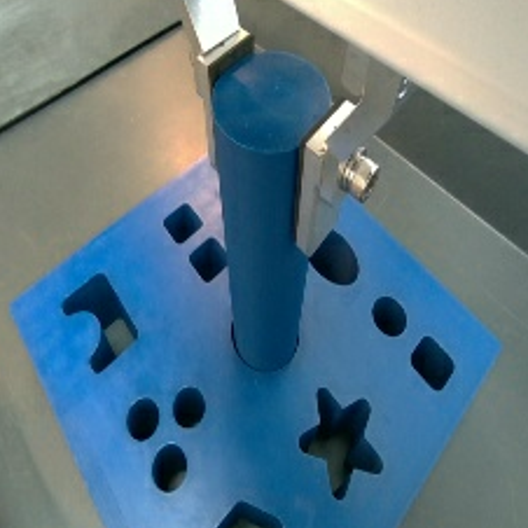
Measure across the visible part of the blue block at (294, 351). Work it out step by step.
Actual size ≈ 22.7 cm
Edges: (97, 505), (415, 259)
Size in pixels = √((415 − 97)² + (505 − 259)²) = 402 px
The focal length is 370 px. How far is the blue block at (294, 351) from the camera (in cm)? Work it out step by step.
Depth = focal length × actual size / size in pixels = 370 × 22.7 / 402 = 20.9 cm
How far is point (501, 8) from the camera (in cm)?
6.0
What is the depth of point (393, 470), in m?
0.20
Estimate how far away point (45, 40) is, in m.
0.39
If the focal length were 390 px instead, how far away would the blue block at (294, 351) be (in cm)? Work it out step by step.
Depth = focal length × actual size / size in pixels = 390 × 22.7 / 402 = 22.0 cm
